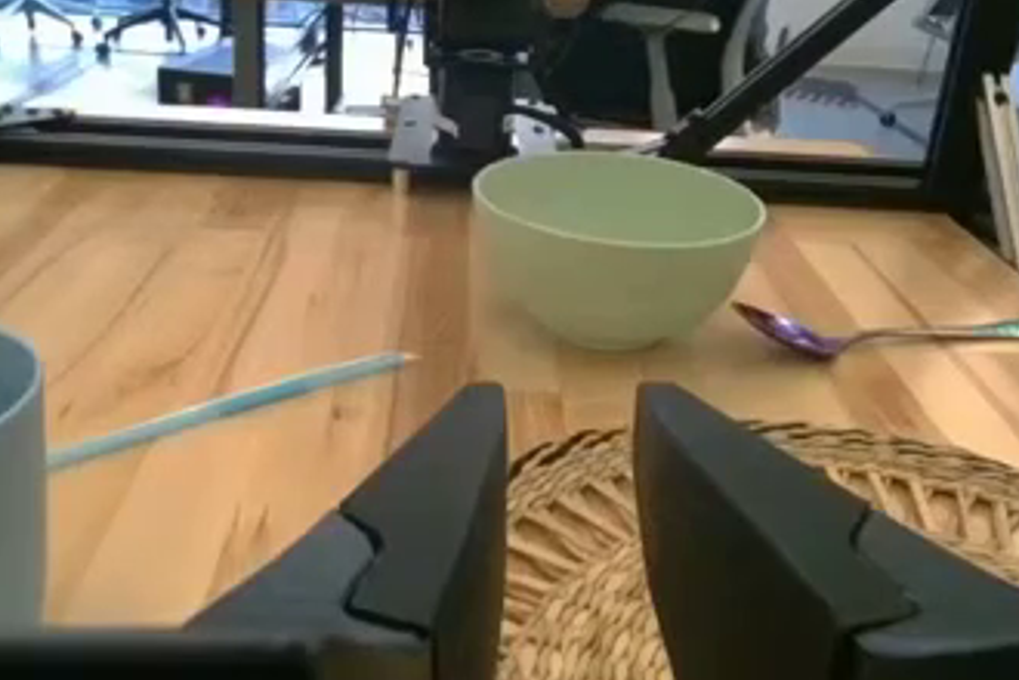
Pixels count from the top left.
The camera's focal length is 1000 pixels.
Which of the spoon at pixel [792, 332] or the thin blue stick at pixel [378, 363] would a right-to-left scan of the image pass over first? Format: JSON

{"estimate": "the spoon"}

If the arm is centered on the thin blue stick at pixel [378, 363] and needs to be centered on the spoon at pixel [792, 332], does it move left or right in the camera view? Format: JSON

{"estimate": "right"}

